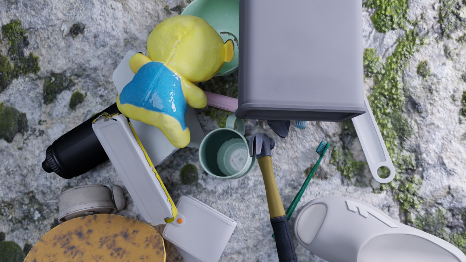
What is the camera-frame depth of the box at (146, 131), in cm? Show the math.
Opposite edges: (126, 53), (177, 149)
Physical size parallel to the image plane ≈ 20.5 cm
Size in the image = √((177 − 126)² + (149 − 53)²) = 109 px
Focal length ≈ 370 px
Distance = focal length × physical size / size in the image = 370 × 20.5 / 109 = 69.6 cm
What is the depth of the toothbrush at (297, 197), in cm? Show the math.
Opposite edges: (327, 142), (286, 217)
Physical size parallel to the image plane ≈ 14.7 cm
Size in the image = √((327 − 286)² + (217 − 142)²) = 85 px
Distance = focal length × physical size / size in the image = 370 × 14.7 / 85 = 64.0 cm
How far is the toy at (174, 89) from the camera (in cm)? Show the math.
Opposite edges: (201, 18), (147, 123)
Physical size parallel to the image plane ≈ 19.2 cm
Size in the image = √((201 − 147)² + (123 − 18)²) = 118 px
Distance = focal length × physical size / size in the image = 370 × 19.2 / 118 = 60.2 cm
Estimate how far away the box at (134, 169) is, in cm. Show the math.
Opposite edges: (104, 114), (166, 223)
Physical size parallel to the image plane ≈ 21.6 cm
Size in the image = √((166 − 104)² + (223 − 114)²) = 125 px
Distance = focal length × physical size / size in the image = 370 × 21.6 / 125 = 63.9 cm
